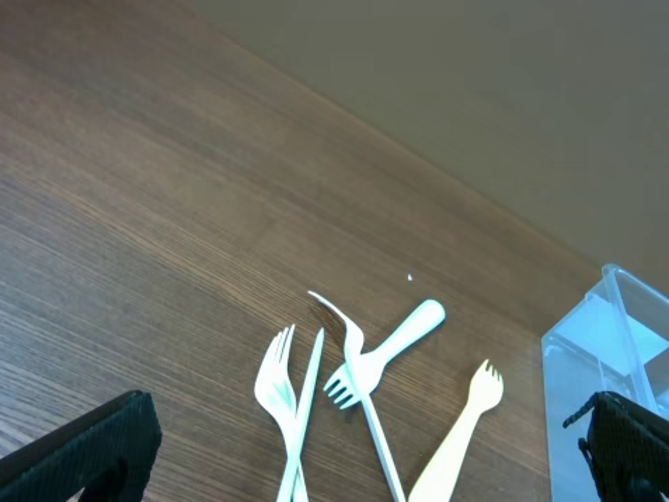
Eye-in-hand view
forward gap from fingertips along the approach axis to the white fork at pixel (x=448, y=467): 5.2 in
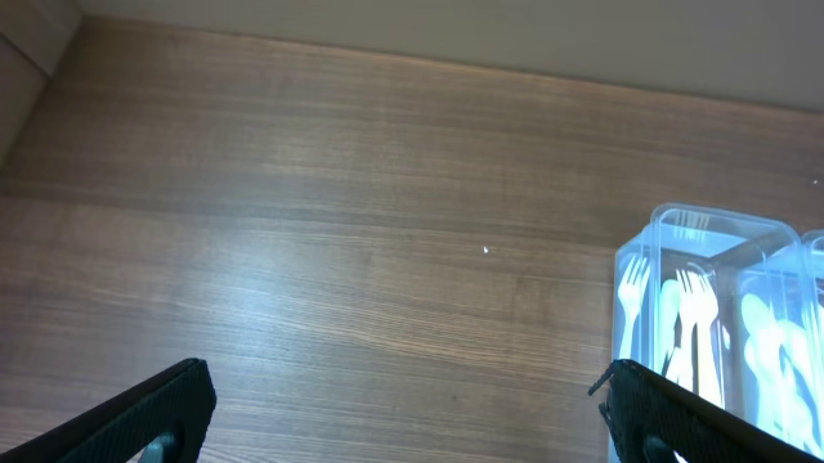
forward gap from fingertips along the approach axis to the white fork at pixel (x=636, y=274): 12.9 in
